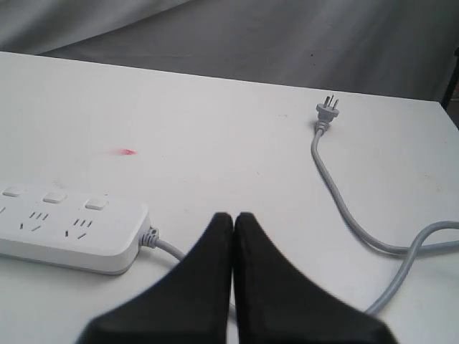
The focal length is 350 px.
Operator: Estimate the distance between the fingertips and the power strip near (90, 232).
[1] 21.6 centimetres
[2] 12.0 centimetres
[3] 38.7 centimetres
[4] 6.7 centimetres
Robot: 1
